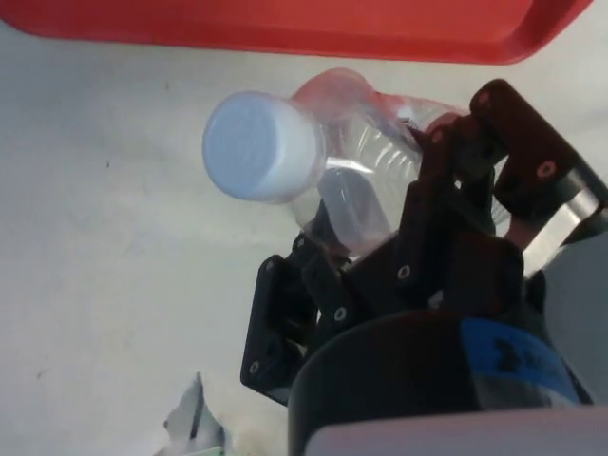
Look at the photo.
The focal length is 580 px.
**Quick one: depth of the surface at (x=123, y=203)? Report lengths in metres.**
0.407 m

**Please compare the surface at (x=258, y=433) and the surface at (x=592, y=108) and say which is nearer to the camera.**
the surface at (x=592, y=108)

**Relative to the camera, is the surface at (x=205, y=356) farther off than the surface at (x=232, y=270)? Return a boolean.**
true

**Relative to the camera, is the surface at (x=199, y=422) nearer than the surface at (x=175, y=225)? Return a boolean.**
false

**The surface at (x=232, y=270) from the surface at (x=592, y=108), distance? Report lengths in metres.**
0.345 m

